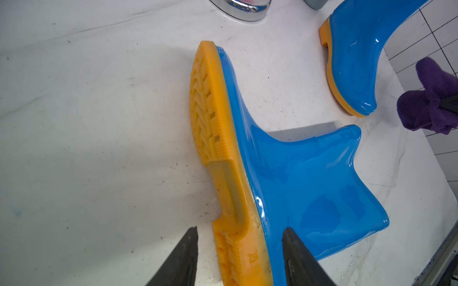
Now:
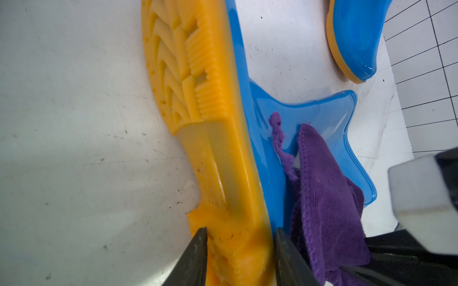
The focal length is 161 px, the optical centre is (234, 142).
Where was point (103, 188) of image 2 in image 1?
[163, 199]
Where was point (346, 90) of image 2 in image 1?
[348, 125]
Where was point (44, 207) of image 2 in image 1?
[134, 208]
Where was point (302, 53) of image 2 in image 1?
[304, 98]
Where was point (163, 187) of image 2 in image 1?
[197, 201]
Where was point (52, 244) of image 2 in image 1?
[136, 231]
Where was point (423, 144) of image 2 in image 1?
[455, 173]
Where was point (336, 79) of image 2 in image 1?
[340, 114]
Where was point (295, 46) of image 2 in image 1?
[298, 93]
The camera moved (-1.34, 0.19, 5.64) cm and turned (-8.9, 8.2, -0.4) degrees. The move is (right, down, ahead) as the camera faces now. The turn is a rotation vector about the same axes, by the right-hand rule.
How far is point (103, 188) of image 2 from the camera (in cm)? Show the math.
In image 1: (163, 199)
Lens distortion: small
Without the rotation = (163, 199) rotated by (8.9, -8.2, 0.4) degrees = (137, 175)
Parallax in x = 137 - 103 = 34 px
Pixels from centre = 137 - 234 = -97 px
Depth = (focal length * move right - pixels from centre * move ahead) / parallax = (161 * (-1.34) - (-97) * 5.64) / 34 = (-215.74 - (-547.08)) / 34 = 331.34 / 34 = 9.7 cm
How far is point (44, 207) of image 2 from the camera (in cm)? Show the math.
In image 1: (134, 208)
Lens distortion: small
Without the rotation = (134, 208) rotated by (8.9, -8.2, 0.4) degrees = (105, 185)
Parallax in x = 105 - 44 = 61 px
Pixels from centre = 105 - 234 = -129 px
Depth = (focal length * move right - pixels from centre * move ahead) / parallax = (161 * (-1.34) - (-129) * 5.64) / 61 = (-215.74 - (-727.56)) / 61 = 511.82 / 61 = 8.4 cm
